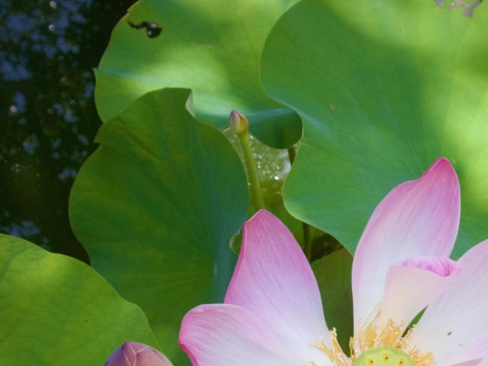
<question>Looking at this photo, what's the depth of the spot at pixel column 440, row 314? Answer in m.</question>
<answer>Roughly 0.592 meters.</answer>
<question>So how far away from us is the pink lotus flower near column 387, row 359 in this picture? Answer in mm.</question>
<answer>Roughly 584 millimeters.</answer>
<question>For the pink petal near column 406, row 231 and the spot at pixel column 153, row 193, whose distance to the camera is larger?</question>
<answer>The spot at pixel column 153, row 193.</answer>
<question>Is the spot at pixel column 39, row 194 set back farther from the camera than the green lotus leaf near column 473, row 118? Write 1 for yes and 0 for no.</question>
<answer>1</answer>
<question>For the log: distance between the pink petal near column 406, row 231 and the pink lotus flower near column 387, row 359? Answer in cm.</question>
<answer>Roughly 6.8 centimeters.</answer>
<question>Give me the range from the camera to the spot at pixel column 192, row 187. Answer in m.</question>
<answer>Roughly 0.648 meters.</answer>
